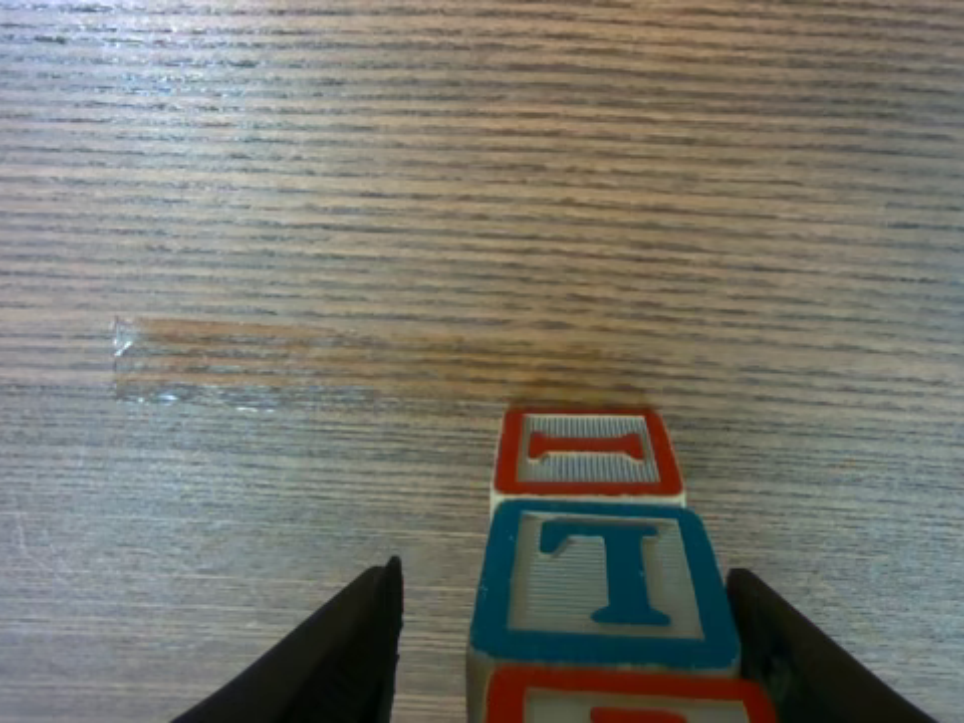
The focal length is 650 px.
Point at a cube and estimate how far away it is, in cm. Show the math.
Location: (581, 454)
Opposite edges: (497, 460), (674, 454)
Apparent size = sqrt((674 - 497)^2 + (460 - 454)^2) = 177 px
Actual size ≈ 2.9 cm
Depth = focal length * actual size / apparent size = 650 * 2.9 / 177 = 10.6 cm
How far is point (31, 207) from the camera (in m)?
0.11
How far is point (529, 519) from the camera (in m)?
0.09
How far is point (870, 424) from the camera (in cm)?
12.6
